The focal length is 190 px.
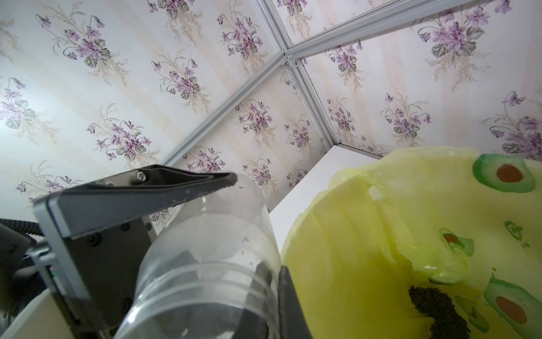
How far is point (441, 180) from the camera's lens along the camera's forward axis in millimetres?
199

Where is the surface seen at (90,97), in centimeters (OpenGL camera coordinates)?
(-47.4, 17.2, -49.2)

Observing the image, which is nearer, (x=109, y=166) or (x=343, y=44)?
(x=343, y=44)

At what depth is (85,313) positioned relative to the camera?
0.098 metres

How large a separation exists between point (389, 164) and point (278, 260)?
0.182 m

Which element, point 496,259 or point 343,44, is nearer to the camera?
point 496,259

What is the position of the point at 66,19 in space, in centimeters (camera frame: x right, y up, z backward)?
(-47.4, 31.8, -43.6)

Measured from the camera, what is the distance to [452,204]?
20.2cm

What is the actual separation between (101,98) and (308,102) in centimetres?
63.7

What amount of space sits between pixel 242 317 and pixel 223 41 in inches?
26.18

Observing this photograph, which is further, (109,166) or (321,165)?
(321,165)

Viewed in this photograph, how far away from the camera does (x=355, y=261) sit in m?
0.271

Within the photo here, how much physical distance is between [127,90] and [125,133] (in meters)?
0.109

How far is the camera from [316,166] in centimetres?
77.4

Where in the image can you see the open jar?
(211, 252)

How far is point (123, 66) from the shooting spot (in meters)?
0.501

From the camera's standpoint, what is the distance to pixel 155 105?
55.4 cm

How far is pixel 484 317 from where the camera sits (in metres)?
0.255
